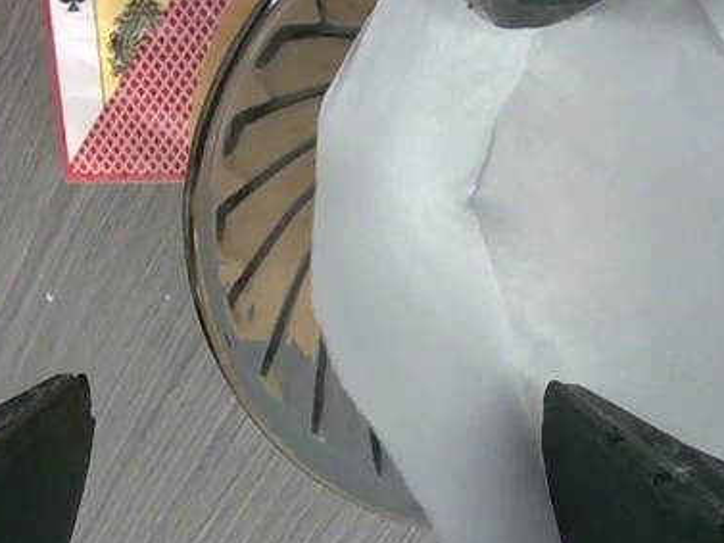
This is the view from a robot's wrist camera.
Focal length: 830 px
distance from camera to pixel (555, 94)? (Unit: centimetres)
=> 12.4 centimetres
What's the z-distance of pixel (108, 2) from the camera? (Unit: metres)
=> 0.254 metres
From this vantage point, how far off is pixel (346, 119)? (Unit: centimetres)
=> 12.4 centimetres
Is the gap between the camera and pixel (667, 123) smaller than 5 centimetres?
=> no
